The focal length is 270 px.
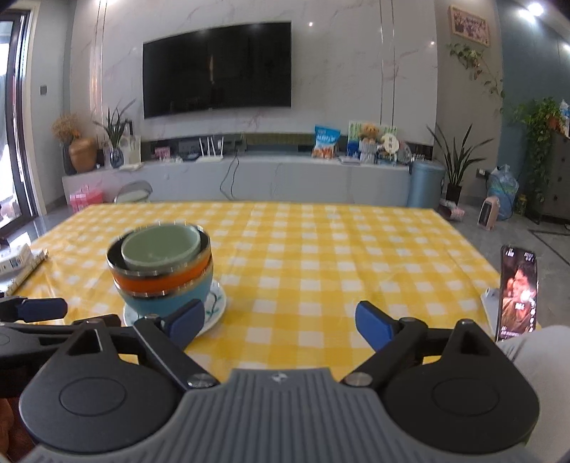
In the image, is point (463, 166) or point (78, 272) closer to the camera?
point (78, 272)

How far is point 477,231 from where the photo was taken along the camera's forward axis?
58.60 inches

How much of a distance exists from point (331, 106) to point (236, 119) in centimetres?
71.3

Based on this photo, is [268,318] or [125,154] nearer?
[268,318]

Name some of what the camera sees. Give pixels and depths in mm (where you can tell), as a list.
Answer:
- plate (217,306): 327 mm
- phone (518,292)

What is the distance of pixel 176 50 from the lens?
1519mm

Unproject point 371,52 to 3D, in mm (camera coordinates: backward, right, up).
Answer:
(-1524, 664, 1373)

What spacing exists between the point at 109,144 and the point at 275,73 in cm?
154.0

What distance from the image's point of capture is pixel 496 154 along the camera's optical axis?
172.3 centimetres

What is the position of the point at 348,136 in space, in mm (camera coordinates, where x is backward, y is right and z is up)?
(-1829, 501, 768)

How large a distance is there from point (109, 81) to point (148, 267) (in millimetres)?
2471

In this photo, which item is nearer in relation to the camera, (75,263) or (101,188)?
(75,263)

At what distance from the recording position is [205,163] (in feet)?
5.803

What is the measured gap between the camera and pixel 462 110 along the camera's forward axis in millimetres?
1624

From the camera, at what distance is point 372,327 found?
0.109m

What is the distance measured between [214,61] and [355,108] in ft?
3.564

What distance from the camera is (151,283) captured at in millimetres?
210

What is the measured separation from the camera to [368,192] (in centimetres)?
177.5
